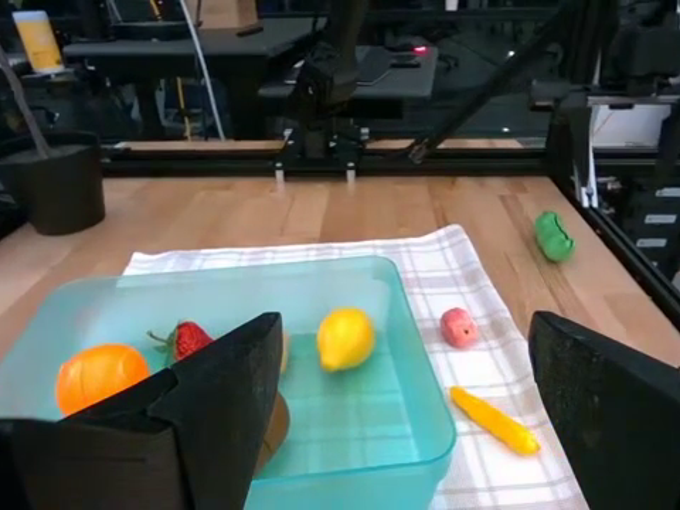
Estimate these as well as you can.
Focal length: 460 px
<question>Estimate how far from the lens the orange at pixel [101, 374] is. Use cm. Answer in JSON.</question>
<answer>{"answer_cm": 28.9}</answer>
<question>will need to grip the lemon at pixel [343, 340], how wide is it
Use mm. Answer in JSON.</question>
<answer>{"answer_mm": 42}</answer>
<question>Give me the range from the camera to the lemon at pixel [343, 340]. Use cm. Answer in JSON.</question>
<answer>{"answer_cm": 33.2}</answer>
